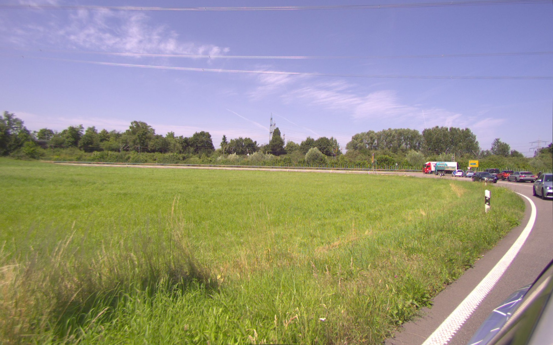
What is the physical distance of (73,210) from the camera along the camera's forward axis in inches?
545

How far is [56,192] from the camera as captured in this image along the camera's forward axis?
19453 mm

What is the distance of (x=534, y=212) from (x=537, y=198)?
7.57 metres

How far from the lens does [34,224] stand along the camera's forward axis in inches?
426

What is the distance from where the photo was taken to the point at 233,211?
14.9m

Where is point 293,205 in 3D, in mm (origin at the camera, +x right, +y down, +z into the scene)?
(1276, 2131, 17544)

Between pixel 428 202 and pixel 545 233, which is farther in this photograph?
pixel 428 202

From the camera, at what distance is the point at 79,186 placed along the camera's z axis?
24095 mm

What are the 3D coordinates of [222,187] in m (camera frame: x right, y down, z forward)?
(-4.85, 1.69, 27.69)

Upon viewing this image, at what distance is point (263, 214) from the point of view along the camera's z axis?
46.8 feet

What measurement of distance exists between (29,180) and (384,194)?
106 ft

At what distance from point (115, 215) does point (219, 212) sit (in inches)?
186

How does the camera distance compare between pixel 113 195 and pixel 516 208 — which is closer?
pixel 516 208

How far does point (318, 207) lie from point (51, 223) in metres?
12.6

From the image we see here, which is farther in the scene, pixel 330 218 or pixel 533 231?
pixel 330 218

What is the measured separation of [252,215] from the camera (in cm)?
1337

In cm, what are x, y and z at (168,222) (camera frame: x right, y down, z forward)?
(-426, 210, 1169)

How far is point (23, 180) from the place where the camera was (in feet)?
85.7

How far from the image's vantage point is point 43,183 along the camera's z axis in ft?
79.0

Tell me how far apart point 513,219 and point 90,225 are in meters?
14.1

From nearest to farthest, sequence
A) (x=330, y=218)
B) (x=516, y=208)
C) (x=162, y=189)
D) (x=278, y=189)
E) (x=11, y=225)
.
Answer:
(x=516, y=208), (x=11, y=225), (x=330, y=218), (x=162, y=189), (x=278, y=189)

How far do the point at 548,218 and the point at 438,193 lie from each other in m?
19.1

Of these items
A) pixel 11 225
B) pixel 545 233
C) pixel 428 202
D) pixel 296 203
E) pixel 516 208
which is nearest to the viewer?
pixel 545 233
